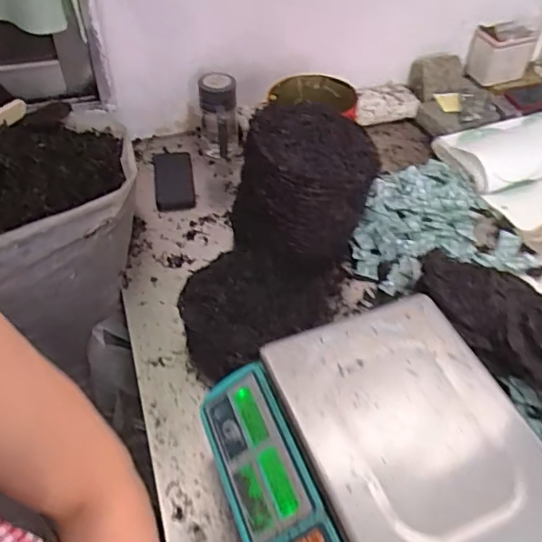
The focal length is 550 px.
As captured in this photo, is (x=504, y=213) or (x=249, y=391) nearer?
(x=249, y=391)

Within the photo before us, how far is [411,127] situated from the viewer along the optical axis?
1.215 m

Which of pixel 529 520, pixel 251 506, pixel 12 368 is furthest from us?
pixel 251 506

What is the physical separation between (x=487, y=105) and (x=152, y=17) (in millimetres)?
708

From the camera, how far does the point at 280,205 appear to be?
2.637 feet

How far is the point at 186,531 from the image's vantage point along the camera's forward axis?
65.9cm

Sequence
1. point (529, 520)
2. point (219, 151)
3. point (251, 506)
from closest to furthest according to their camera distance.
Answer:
1. point (529, 520)
2. point (251, 506)
3. point (219, 151)

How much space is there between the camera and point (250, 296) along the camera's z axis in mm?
829

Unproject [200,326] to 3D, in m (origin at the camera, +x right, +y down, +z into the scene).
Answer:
(-0.099, 0.077, 0.776)

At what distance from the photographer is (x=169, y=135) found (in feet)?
3.836

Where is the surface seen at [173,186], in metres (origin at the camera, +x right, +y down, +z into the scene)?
(-0.192, -0.165, 1.082)

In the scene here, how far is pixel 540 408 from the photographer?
0.712 metres

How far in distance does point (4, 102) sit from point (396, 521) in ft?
3.051

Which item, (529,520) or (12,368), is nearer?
(12,368)

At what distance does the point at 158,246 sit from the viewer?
0.972 meters

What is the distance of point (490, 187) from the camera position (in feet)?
3.435

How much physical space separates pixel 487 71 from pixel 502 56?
50 mm

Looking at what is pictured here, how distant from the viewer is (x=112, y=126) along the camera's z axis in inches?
39.42

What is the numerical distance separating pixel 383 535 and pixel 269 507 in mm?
120

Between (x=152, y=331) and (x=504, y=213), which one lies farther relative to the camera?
(x=504, y=213)

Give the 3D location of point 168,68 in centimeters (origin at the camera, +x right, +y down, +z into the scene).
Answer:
(-20.6, -40.8, 111.2)

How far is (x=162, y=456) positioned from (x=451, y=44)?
3.476 ft

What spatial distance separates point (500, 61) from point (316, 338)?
3.057 feet
